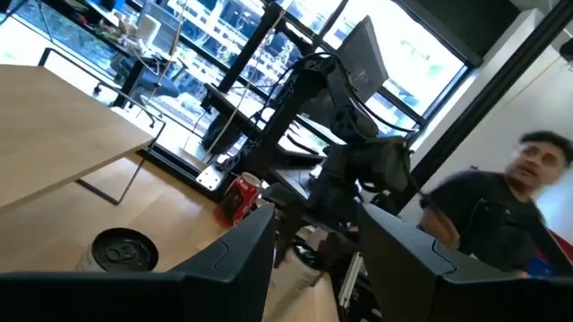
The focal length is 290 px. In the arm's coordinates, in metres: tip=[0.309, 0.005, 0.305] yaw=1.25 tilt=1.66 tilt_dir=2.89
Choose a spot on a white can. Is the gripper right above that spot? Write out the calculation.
White can: at (295, 275)
Spot straight below the gripper: below the picture
Error right in the picture ~ 0.117 m
Error up in the picture ~ 0.255 m
Picture right, in the arm's axes = (cos(yaw), sin(yaw)) = (cos(1.25), sin(1.25)) = (0.315, 0.949)
Picture up, in the arm's axes = (-sin(yaw), cos(yaw)) = (-0.949, 0.315)
Move = error right * picture right + error up * picture up = 0.117 * (0.315, 0.949) + 0.255 * (-0.949, 0.315) = (-0.205, 0.191) m
Goal = tip + move = (0.309, 0.005) + (-0.205, 0.191) = (0.104, 0.196) m
Length of the move = sqrt((-0.205)**2 + 0.191**2) = 0.280 m
Lined up (within 0.02 m)? 0.280 >= 0.02, so no
